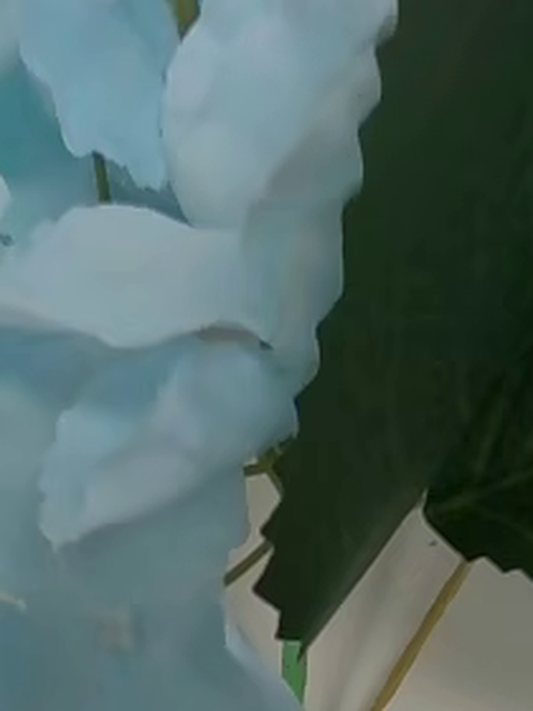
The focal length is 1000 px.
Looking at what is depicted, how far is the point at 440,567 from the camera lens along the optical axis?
21.9 centimetres

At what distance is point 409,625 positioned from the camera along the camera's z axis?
8.69 inches

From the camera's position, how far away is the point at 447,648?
0.22m

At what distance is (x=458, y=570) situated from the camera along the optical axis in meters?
0.22

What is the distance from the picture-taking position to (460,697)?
22.8cm

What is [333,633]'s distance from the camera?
217mm
